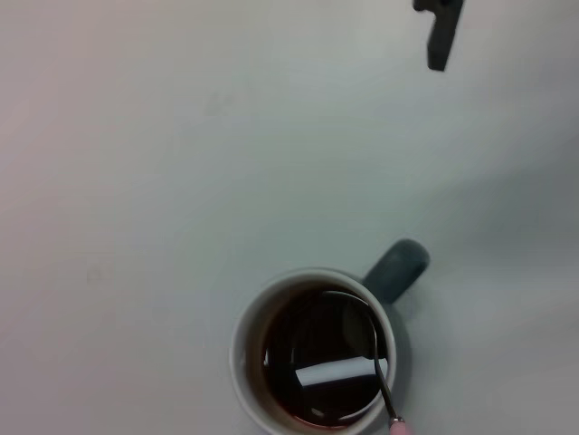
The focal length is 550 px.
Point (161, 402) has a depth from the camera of 35.2 cm.
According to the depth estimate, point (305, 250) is 35.4 cm from the camera.
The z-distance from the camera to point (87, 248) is 39.0 cm.
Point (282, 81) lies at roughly 38.8 cm from the camera.
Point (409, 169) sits 35.2 cm from the camera.
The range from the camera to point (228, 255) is 36.6 cm.
